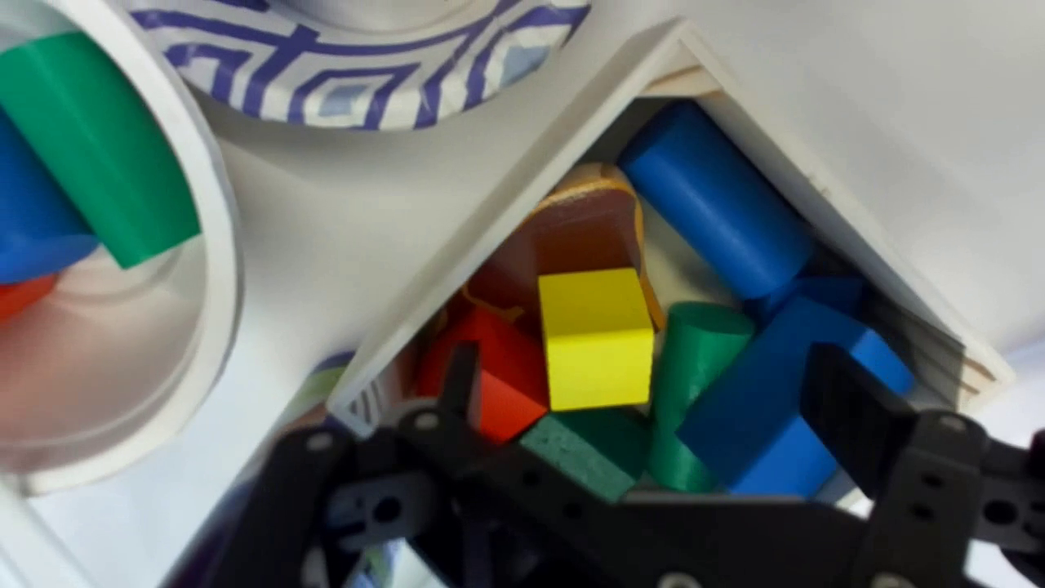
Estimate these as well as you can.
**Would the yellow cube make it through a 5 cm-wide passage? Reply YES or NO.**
YES.

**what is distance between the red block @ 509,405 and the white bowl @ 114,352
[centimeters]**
13.6 cm.

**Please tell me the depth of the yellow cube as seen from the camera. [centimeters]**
17.6 cm.

